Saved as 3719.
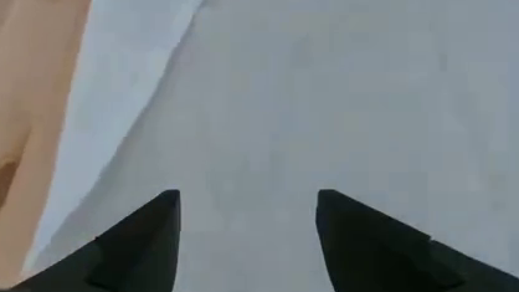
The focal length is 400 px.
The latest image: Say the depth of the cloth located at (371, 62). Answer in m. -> approx. 0.220 m
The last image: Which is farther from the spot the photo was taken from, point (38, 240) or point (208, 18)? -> point (208, 18)
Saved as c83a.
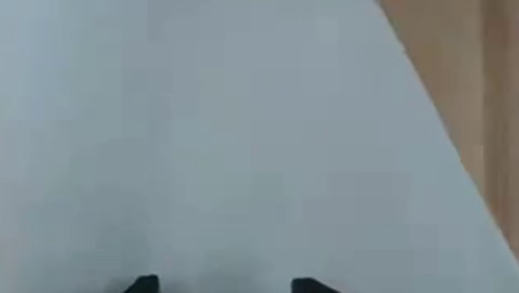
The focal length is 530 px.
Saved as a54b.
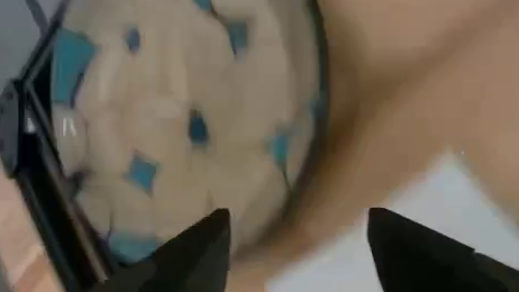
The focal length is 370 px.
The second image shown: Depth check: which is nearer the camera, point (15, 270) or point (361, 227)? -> point (15, 270)
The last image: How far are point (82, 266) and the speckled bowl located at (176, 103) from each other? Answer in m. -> approx. 0.150 m
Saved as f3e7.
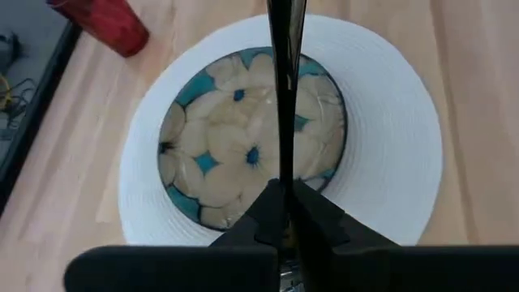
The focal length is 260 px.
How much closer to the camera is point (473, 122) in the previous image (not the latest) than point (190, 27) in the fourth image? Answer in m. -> 0.259 m
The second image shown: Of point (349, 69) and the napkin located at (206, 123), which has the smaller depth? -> the napkin located at (206, 123)
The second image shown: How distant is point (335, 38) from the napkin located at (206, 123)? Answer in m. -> approx. 0.049 m
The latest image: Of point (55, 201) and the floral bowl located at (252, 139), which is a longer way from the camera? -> point (55, 201)
